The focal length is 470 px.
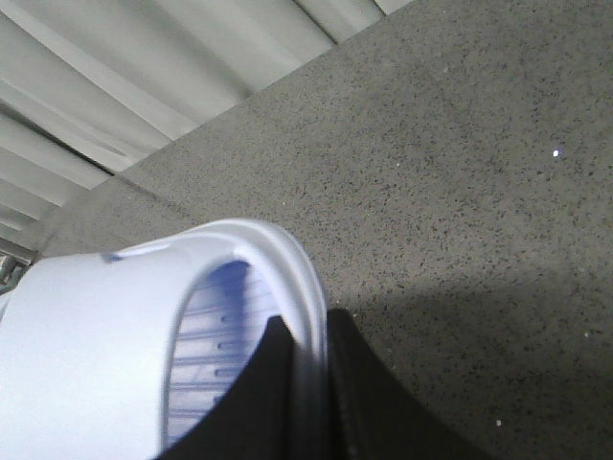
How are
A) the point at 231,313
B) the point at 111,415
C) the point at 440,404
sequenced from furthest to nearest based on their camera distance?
the point at 440,404 → the point at 231,313 → the point at 111,415

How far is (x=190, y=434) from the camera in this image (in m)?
0.07

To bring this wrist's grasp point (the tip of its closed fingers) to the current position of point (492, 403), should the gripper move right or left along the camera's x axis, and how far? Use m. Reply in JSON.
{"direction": "right", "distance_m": 0.103}

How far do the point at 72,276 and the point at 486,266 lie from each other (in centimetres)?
24.9

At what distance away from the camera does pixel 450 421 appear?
280mm

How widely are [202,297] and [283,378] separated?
8.1 cm

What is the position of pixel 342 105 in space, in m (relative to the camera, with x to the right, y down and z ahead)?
(0.036, -0.126, 0.519)

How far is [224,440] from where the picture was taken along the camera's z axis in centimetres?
6.6

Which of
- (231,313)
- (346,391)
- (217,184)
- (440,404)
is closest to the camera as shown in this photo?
(346,391)

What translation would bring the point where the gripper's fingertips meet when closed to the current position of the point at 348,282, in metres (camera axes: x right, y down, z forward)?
(0.031, 0.020, 0.271)

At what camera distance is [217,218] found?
59.3 cm

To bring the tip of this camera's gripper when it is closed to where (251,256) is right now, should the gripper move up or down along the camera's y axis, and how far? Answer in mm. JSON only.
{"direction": "up", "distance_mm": 22}

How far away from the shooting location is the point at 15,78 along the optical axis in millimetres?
724

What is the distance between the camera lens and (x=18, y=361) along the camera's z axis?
0.481 ft

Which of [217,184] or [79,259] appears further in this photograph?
[217,184]

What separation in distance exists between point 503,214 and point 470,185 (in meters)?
0.04

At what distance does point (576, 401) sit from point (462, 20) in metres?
0.35

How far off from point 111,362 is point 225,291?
0.04 m

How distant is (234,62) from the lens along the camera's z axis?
675 millimetres

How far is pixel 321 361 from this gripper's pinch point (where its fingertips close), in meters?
0.02

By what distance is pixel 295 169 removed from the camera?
0.52 meters

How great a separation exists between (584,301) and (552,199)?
7.2cm

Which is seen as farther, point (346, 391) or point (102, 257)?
point (102, 257)

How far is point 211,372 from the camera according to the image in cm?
15.6

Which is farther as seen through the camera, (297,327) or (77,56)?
(77,56)

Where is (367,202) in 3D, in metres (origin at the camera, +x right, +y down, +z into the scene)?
(0.051, -0.016, 0.418)

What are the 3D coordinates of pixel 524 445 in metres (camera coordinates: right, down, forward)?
(0.112, 0.118, 0.248)
